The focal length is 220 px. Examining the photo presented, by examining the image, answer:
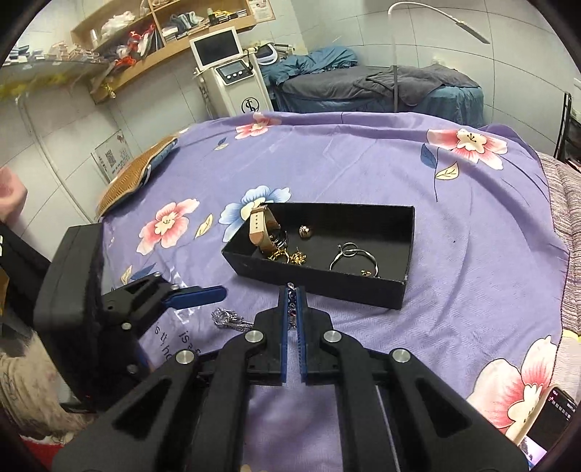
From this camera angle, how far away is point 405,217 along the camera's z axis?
0.209 meters

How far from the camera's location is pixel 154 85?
4.367 feet

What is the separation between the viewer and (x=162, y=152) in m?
0.634

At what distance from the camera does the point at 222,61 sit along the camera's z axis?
119.6 cm

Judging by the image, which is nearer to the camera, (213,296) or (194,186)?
(213,296)

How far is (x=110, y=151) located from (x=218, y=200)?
1.478m

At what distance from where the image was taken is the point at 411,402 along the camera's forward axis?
0.145ft

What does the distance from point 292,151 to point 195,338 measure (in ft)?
1.356

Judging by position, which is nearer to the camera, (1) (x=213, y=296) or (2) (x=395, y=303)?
(2) (x=395, y=303)

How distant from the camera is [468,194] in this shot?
225 millimetres

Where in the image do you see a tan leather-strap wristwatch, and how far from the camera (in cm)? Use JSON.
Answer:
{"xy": [263, 232], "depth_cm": 23.4}

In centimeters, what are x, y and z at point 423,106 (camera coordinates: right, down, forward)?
(51.0, -48.9, 63.4)

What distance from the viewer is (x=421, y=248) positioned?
0.204m

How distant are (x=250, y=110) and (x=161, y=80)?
92.5 cm

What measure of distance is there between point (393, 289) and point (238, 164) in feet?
1.534

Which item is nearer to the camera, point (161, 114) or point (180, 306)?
point (180, 306)

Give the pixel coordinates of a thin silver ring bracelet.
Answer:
[352,252]

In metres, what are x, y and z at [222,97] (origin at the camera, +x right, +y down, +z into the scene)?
(-0.455, -0.932, 1.251)

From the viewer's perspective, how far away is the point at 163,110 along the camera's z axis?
4.953 ft
